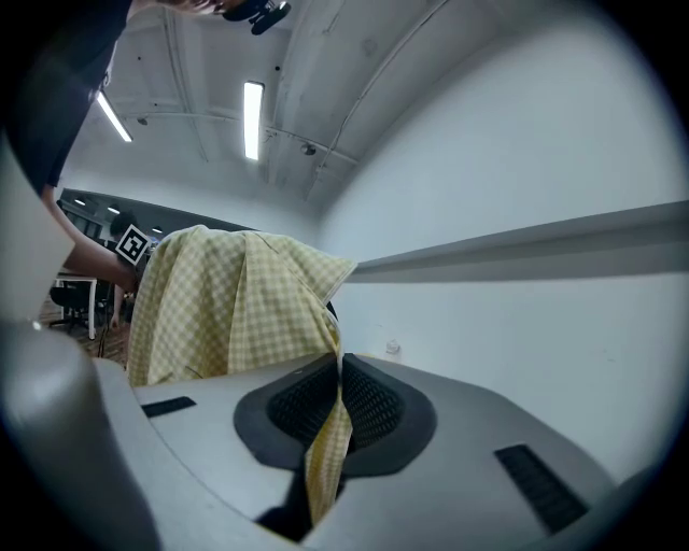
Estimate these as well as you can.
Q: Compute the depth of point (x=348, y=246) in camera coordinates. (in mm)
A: About 1790 mm
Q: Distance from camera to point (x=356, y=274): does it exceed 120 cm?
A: Yes
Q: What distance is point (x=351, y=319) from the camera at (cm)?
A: About 165.2 cm
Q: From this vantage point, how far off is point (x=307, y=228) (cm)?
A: About 351.8 cm
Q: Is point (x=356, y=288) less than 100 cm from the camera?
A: No
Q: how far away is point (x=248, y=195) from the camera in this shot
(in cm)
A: About 296.5 cm
